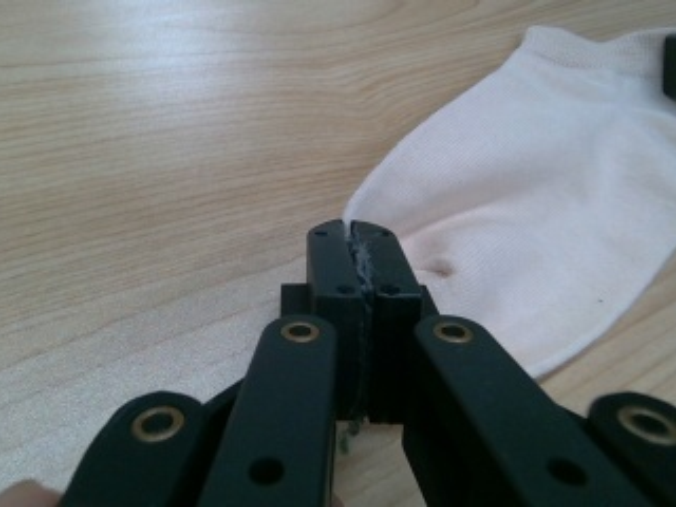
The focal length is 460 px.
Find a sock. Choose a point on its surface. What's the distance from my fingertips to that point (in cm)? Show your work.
Where the fingertips would meet: pixel (341, 284), depth ≈ 11.4 cm
Sock: pixel (546, 189), depth ≈ 13.7 cm
Ahead = object depth - fingertip depth = 13.7 - 11.4 = 2.3 cm
Right of the fingertips ≈ 6.3 cm
Down from the fingertips ≈ -2.7 cm
Straight-line distance = sqrt(ahead^2 + right^2 + down^2) = sqrt(2.3^2 + 6.3^2 + (-2.7)^2) = 7.2 cm
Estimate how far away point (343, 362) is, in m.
0.082
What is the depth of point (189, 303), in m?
0.108
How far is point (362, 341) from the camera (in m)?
0.082
